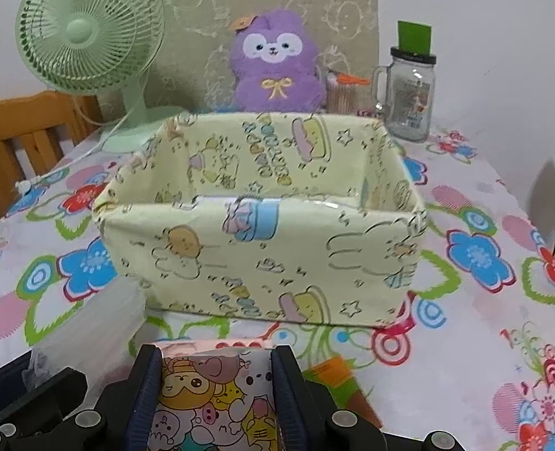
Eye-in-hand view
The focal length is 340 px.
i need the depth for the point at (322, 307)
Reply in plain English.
The depth of the point at (322, 307) is 213 millimetres.

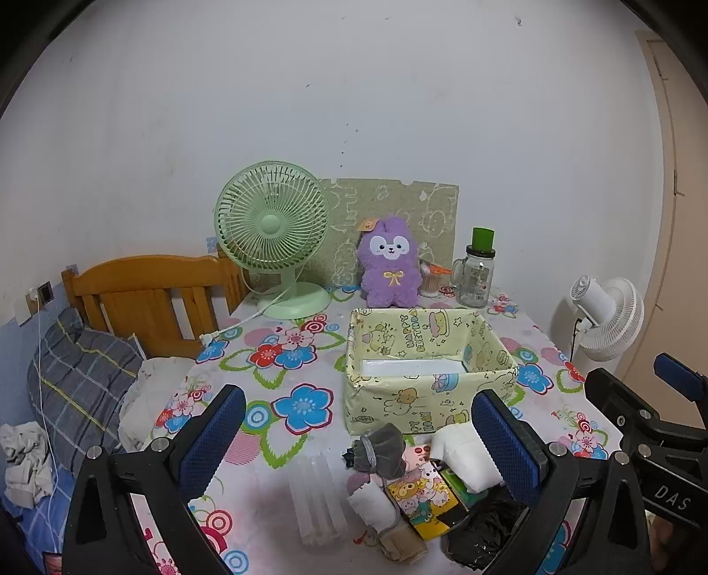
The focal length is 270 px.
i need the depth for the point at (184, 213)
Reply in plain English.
The depth of the point at (184, 213) is 629 millimetres.

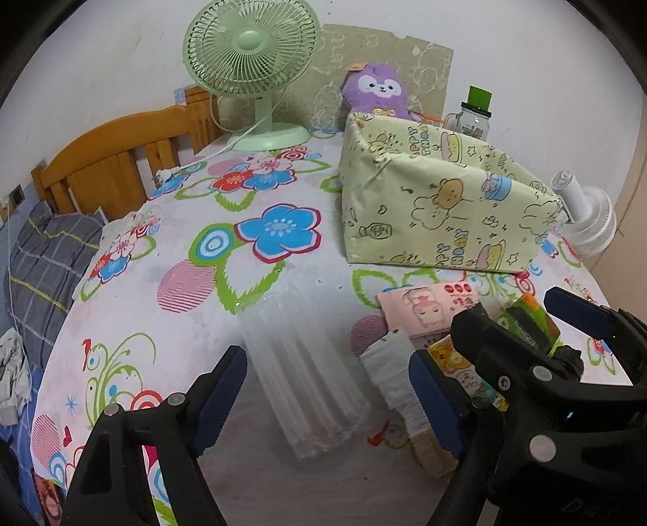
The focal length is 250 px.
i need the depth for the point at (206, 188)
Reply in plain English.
The depth of the point at (206, 188) is 298 millimetres.

